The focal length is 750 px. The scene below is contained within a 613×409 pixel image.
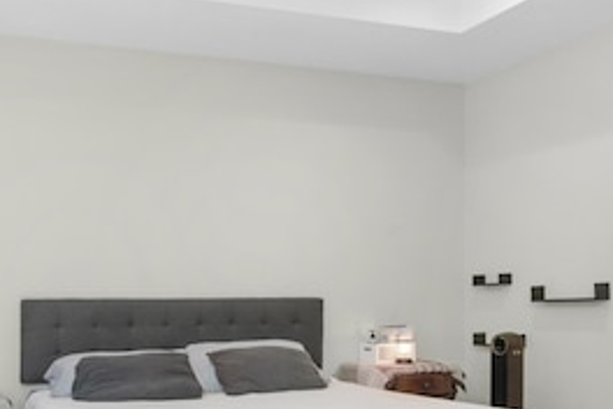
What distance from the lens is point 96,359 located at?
3.74 m

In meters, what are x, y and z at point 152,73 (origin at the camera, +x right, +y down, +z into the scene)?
(-0.97, -0.81, 4.65)

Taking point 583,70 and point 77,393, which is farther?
point 583,70

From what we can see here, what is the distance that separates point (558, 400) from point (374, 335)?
3.89 ft

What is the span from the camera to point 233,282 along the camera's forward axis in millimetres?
4743

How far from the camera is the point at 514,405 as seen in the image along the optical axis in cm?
488

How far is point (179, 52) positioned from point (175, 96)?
0.89ft

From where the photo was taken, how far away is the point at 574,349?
480cm

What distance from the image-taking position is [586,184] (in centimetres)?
483

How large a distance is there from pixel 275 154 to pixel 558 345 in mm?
2141

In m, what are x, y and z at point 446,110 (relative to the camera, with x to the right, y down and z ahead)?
(0.97, -0.65, 5.73)

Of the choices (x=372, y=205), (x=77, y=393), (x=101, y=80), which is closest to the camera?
(x=77, y=393)

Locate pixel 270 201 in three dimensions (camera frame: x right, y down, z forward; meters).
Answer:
(-0.25, -0.01, 4.94)

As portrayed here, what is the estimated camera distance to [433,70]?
5421mm

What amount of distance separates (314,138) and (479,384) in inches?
82.5

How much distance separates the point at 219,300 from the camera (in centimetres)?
463

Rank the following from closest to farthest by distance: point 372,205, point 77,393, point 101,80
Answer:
point 77,393 < point 101,80 < point 372,205

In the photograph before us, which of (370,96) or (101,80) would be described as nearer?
(101,80)

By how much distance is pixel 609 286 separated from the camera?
462 cm

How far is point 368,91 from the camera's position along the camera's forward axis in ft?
17.7

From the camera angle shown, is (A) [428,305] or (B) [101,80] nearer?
(B) [101,80]

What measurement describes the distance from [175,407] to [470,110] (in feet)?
11.0

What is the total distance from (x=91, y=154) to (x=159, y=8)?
960mm
